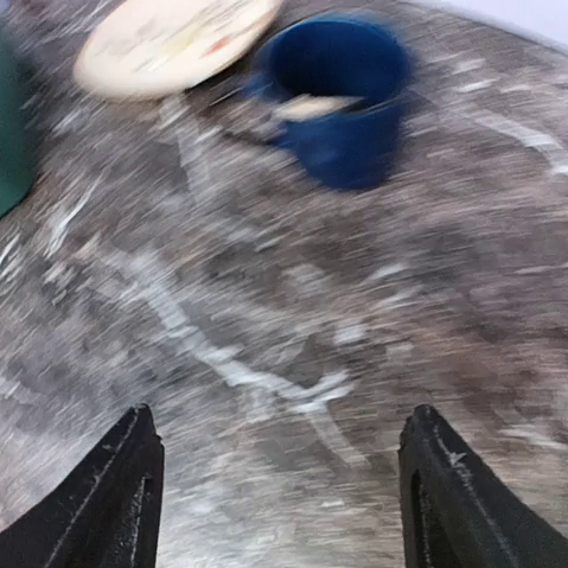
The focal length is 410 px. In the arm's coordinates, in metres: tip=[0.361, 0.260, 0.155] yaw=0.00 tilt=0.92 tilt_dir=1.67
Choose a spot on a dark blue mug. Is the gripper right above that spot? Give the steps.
Dark blue mug: pixel (327, 56)
Spot straight below the gripper: (318, 418)
Gap right in the image: about 0.016 m
Gap up in the image: about 0.204 m
Image right, in the arm's axes = (cos(yaw), sin(yaw)) = (cos(0.00), sin(0.00)) = (1.000, 0.000)
Image up, in the arm's axes = (-sin(yaw), cos(yaw)) = (0.000, 1.000)
Move = gap right * image right + gap up * image up = 0.016 * (1.000, 0.000) + 0.204 * (0.000, 1.000) = (0.016, 0.204) m
Target = tip + move = (0.361, 0.260) + (0.016, 0.204) = (0.377, 0.464) m
Distance to move = sqrt(0.016^2 + 0.204^2) = 0.205 m
Lined up (within 0.02 m)? 0.205 >= 0.02, so no
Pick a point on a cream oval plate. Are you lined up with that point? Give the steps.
Cream oval plate: pixel (155, 48)
Spot straight below the gripper: (318, 418)
Gap right in the image: about -0.134 m
Gap up in the image: about 0.304 m
Image right, in the arm's axes = (cos(yaw), sin(yaw)) = (cos(0.00), sin(0.00)) = (1.000, 0.000)
Image up, in the arm's axes = (-sin(yaw), cos(yaw)) = (0.000, 1.000)
Move = gap right * image right + gap up * image up = -0.134 * (1.000, 0.000) + 0.304 * (0.000, 1.000) = (-0.134, 0.304) m
Target = tip + move = (0.361, 0.260) + (-0.134, 0.304) = (0.227, 0.564) m
Distance to move = sqrt((-0.134)^2 + 0.304^2) = 0.332 m
Lined up (within 0.02 m)? 0.332 >= 0.02, so no
